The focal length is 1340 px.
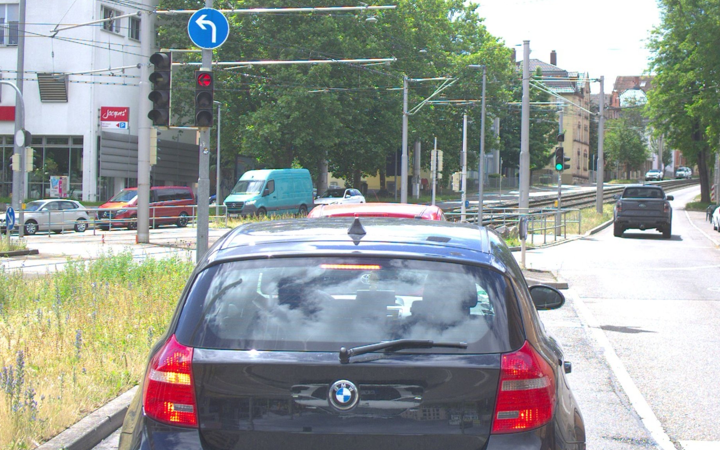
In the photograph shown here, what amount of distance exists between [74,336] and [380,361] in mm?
8013

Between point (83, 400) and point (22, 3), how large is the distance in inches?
2527

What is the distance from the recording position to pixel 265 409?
4404mm

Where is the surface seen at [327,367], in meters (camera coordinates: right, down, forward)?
(-0.11, 0.47, 4.42)

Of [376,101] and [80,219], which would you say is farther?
[376,101]

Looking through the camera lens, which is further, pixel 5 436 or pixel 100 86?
pixel 100 86

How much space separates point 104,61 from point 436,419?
66.1m

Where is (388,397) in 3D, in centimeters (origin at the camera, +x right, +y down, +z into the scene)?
(9, 56, 440)

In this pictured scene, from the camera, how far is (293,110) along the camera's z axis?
71.8 meters

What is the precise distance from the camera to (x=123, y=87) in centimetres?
7029

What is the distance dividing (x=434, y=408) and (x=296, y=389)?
473 millimetres

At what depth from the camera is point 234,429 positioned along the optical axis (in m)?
4.38

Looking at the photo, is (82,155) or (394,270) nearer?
(394,270)

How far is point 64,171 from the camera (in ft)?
223

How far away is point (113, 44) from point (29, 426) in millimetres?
63198

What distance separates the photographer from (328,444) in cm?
430

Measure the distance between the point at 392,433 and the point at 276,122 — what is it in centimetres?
6691

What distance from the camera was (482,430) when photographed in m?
4.32

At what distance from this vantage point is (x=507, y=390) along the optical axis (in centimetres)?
446

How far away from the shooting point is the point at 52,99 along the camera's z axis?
69.3 meters

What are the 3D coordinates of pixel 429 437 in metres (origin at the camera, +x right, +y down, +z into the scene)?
(0.23, 0.69, 4.36)

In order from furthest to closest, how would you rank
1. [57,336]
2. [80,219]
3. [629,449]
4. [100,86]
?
[100,86] → [80,219] → [57,336] → [629,449]

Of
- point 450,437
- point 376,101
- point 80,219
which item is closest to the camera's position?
point 450,437
